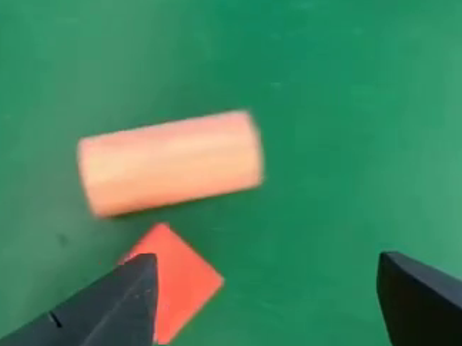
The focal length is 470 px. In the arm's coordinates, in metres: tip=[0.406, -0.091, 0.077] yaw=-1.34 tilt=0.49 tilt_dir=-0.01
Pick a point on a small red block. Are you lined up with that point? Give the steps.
Small red block: at (173, 285)
Spot straight below the gripper: (234, 267)
Gap right in the image ≈ -0.025 m
Gap up in the image ≈ -0.005 m
Image right, in the arm's axes = (cos(yaw), sin(yaw)) = (cos(-1.34), sin(-1.34)) = (0.229, -0.973)
Image up, in the arm's axes = (-sin(yaw), cos(yaw)) = (0.973, 0.229)
Move = gap right × image right + gap up × image up = -0.025 × (0.229, -0.973) + (-0.005) × (0.973, 0.229) = (-0.011, 0.023) m
Target = tip + move = (0.406, -0.091) + (-0.011, 0.023) = (0.395, -0.068) m
Distance to move = √((-0.011)² + 0.023²) = 0.025 m
Lined up (within 0.02 m)? 0.025 ≥ 0.02, so no
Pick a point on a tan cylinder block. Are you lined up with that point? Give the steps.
Tan cylinder block: at (168, 161)
Spot straight below the gripper: (234, 267)
Gap right in the image ≈ -0.028 m
Gap up in the image ≈ 0.038 m
Image right, in the arm's axes = (cos(yaw), sin(yaw)) = (cos(-1.34), sin(-1.34)) = (0.229, -0.973)
Image up, in the arm's axes = (-sin(yaw), cos(yaw)) = (0.973, 0.229)
Move = gap right × image right + gap up × image up = -0.028 × (0.229, -0.973) + 0.038 × (0.973, 0.229) = (0.031, 0.036) m
Target = tip + move = (0.406, -0.091) + (0.031, 0.036) = (0.437, -0.055) m
Distance to move = √(0.031² + 0.036²) = 0.048 m
Lined up (within 0.02 m)? 0.048 ≥ 0.02, so no
